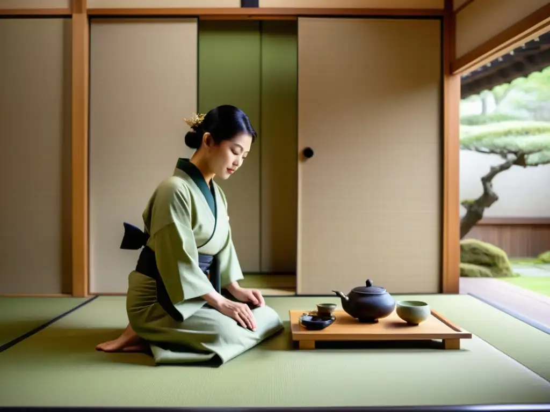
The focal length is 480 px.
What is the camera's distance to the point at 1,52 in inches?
144

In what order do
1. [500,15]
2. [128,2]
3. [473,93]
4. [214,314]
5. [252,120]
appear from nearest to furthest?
1. [214,314]
2. [500,15]
3. [128,2]
4. [252,120]
5. [473,93]

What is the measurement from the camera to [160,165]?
3.65m

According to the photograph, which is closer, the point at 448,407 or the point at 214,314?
the point at 448,407

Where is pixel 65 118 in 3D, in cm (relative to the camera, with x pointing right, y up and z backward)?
(-158, 66, -365)

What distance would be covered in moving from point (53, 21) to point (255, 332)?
288 cm

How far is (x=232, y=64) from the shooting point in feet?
15.7

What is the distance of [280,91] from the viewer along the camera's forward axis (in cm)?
485

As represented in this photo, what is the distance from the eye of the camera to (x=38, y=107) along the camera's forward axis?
12.0ft

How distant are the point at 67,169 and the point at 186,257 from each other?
2049 millimetres

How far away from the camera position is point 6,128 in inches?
144

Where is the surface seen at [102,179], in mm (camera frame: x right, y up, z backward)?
(-1304, 197, -3658)

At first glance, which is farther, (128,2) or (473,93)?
(473,93)

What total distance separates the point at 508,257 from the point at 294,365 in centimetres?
539

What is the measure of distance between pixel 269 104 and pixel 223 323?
3.14m

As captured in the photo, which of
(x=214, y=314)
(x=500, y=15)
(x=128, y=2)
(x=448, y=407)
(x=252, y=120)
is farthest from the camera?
(x=252, y=120)

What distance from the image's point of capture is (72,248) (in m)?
3.63

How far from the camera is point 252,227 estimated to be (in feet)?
16.0

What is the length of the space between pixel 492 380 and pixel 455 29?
2744mm

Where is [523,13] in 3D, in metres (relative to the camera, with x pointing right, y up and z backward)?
(1.40, 1.09, -2.73)

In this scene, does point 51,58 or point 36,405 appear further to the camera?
point 51,58

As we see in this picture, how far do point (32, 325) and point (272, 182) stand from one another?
8.84ft

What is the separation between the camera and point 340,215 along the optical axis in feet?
12.0
